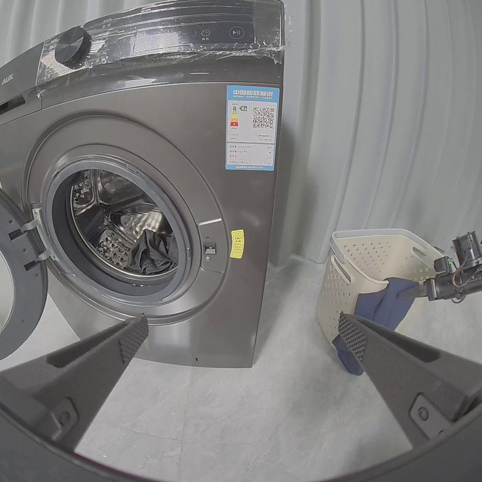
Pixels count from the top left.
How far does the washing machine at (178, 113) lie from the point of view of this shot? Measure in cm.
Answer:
About 23.7 centimetres
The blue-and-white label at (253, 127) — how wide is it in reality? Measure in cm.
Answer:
About 6.6 centimetres
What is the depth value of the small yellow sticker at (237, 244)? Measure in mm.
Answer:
About 323 millimetres
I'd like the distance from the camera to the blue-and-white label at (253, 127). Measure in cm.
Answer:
About 24.6 centimetres
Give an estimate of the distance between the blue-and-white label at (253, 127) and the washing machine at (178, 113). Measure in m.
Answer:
About 0.098 metres
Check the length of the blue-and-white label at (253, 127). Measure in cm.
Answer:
About 10.8 centimetres
